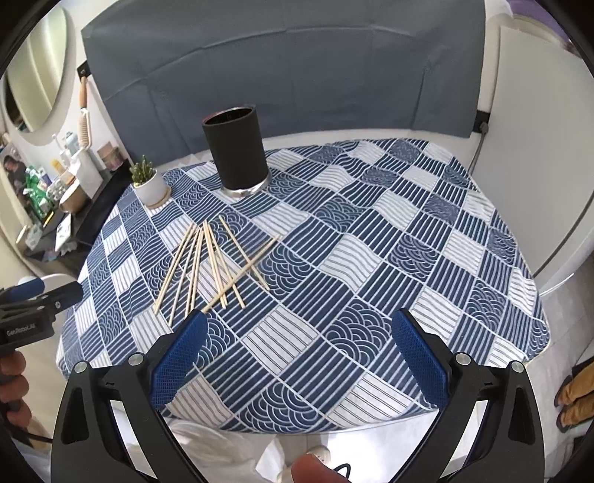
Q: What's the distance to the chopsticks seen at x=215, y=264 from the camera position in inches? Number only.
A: 13.7
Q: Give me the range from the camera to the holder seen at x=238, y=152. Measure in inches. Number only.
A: 15.2
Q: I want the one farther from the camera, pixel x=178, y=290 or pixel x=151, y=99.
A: pixel x=151, y=99
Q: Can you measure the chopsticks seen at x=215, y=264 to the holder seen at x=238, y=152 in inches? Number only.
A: 8.1
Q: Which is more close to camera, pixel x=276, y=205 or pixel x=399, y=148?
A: pixel x=276, y=205
